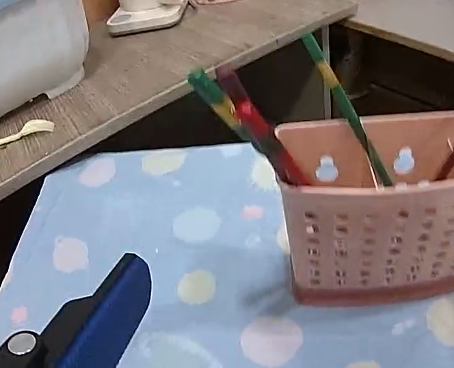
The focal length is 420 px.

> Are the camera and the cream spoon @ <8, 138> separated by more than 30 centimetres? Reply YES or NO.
YES.
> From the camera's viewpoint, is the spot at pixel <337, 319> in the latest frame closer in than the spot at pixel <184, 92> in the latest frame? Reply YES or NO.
YES.
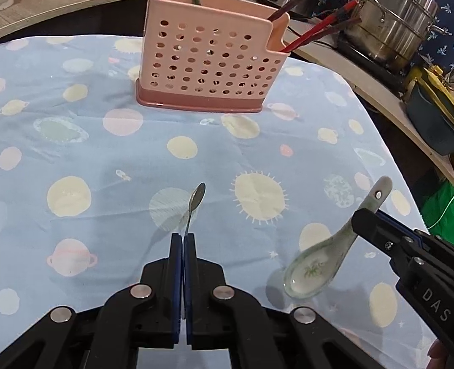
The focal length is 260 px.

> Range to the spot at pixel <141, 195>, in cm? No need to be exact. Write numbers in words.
Twenty-four centimetres.
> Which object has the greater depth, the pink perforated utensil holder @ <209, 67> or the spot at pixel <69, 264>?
The pink perforated utensil holder @ <209, 67>.
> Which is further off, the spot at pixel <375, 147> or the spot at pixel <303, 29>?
The spot at pixel <303, 29>.
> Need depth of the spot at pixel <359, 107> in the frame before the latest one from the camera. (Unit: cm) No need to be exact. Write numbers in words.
Ninety-six centimetres.
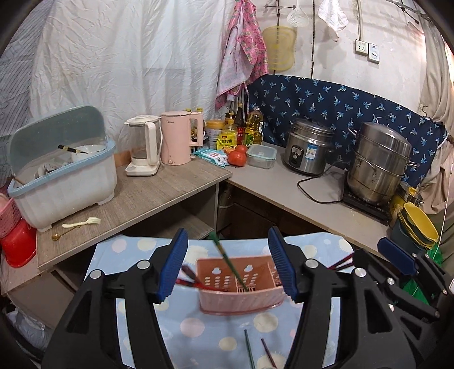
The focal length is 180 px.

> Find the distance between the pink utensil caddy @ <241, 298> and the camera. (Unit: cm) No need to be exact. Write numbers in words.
Twenty-three centimetres.
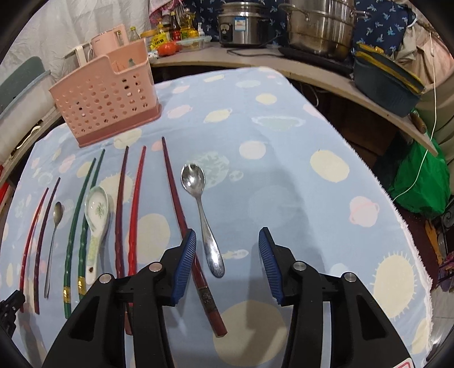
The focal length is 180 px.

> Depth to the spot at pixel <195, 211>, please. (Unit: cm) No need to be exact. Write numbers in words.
Sixteen centimetres.
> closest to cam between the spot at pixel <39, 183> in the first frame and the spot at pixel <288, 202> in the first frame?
The spot at pixel <288, 202> in the first frame.
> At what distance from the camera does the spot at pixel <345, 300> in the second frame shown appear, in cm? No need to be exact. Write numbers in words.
Twenty-four centimetres.
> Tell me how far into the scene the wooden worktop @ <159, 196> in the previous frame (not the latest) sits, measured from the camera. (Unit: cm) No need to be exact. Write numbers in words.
Fifty-five centimetres.
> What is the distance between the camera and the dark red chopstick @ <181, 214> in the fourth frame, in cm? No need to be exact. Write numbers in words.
Sixteen centimetres.
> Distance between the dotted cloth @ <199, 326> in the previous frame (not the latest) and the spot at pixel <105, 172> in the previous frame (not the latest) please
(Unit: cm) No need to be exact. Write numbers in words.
Forty-eight centimetres.
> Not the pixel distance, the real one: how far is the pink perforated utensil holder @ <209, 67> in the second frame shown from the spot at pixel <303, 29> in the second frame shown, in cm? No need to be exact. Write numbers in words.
Sixty-five centimetres.
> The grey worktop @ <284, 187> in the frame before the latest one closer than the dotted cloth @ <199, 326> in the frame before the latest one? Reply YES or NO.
NO.
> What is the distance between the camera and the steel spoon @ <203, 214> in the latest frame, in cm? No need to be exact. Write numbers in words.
Fifteen centimetres.
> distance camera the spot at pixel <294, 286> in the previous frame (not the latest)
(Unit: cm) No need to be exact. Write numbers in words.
Six centimetres.
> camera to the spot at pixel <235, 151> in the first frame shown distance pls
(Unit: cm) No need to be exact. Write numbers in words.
Forty-nine centimetres.
